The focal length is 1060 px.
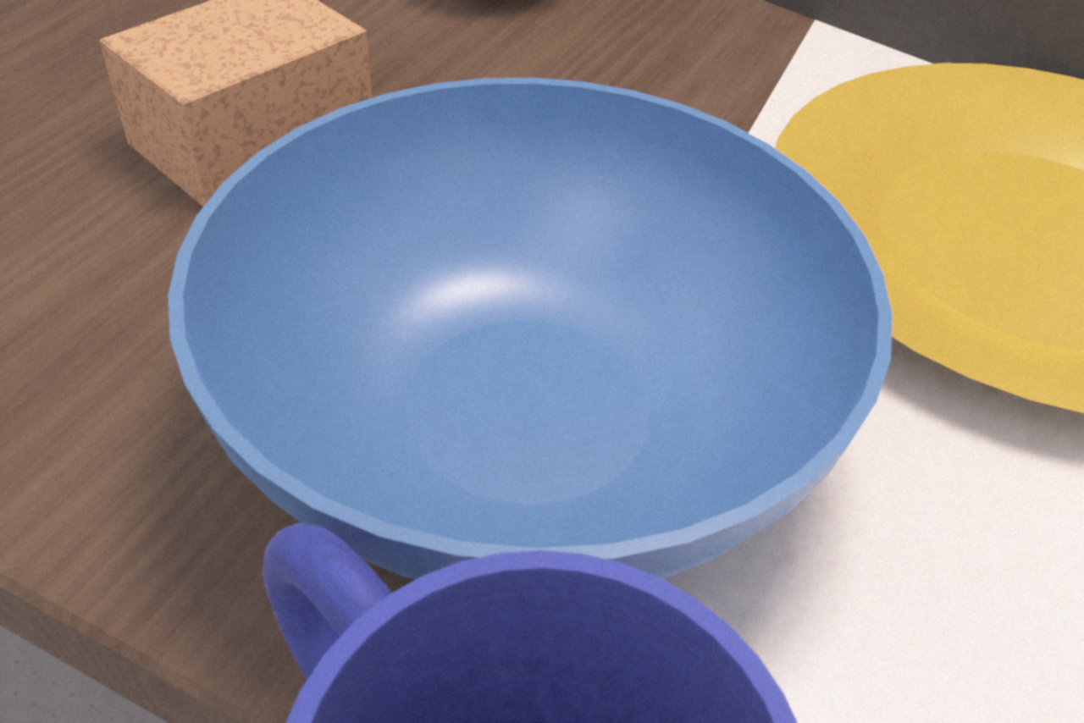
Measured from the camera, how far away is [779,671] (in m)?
0.227

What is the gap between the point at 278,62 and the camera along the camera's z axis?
319mm

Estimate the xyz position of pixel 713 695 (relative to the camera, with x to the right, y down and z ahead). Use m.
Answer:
(0.024, 0.048, 0.151)

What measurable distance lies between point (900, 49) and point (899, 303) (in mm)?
167

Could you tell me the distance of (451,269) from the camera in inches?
11.78

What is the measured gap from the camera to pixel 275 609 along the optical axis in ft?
0.611

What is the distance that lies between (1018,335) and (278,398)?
20.2cm

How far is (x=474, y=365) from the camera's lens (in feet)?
0.923

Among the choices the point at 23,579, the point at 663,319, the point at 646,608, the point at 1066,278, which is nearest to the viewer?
the point at 646,608

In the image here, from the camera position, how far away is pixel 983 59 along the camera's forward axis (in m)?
0.398

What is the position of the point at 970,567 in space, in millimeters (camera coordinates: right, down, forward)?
(100, 48, 248)

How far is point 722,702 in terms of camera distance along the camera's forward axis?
15.0 cm

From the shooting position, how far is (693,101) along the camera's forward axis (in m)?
0.386

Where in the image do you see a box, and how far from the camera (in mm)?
[231,82], 310 mm

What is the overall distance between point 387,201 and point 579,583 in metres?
0.167

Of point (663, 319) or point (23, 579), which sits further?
point (663, 319)

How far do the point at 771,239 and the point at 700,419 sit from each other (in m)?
0.051

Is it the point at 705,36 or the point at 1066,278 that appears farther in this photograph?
the point at 705,36
